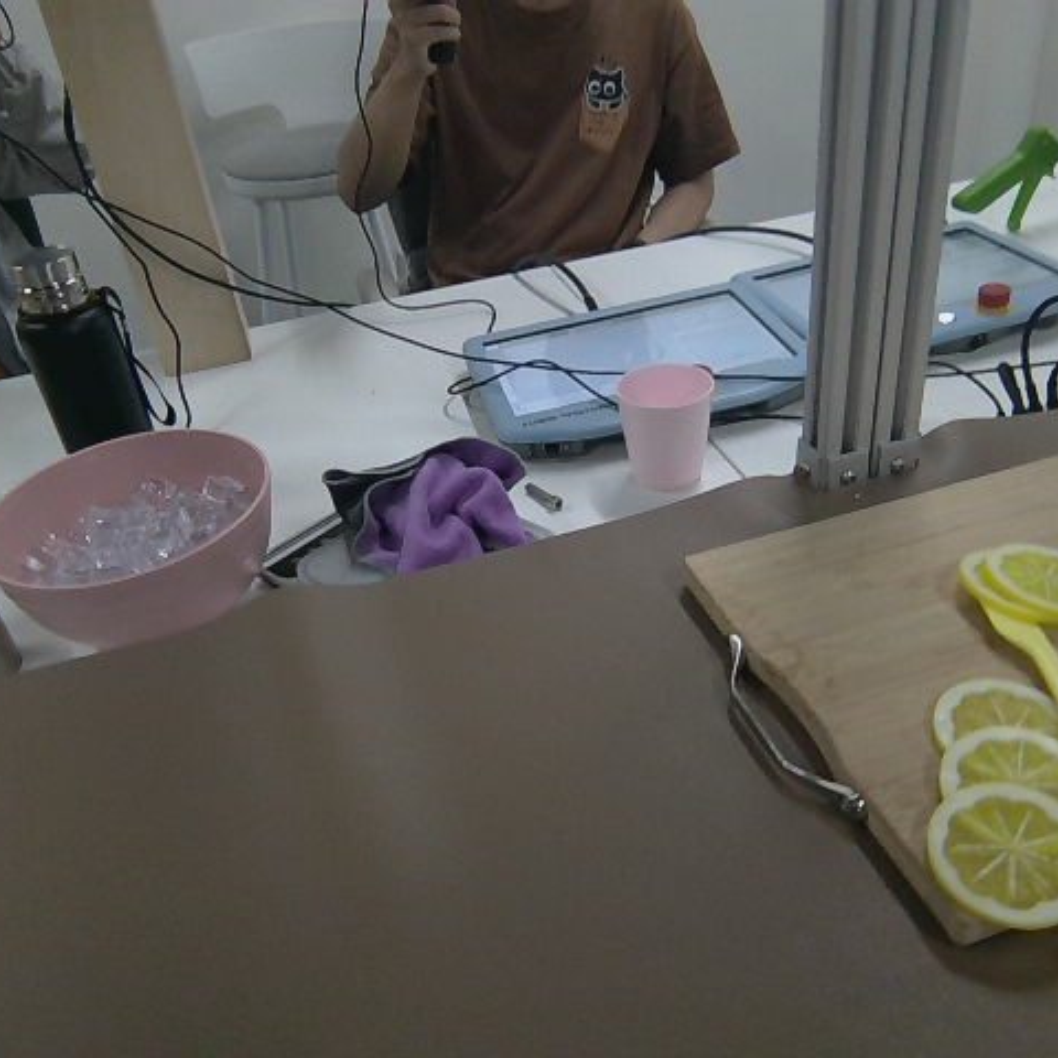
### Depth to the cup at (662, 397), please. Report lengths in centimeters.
Approximately 80.5 centimeters.

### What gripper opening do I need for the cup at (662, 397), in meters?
0.064 meters or so.

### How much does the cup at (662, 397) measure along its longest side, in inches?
Roughly 3.9 inches at its longest.

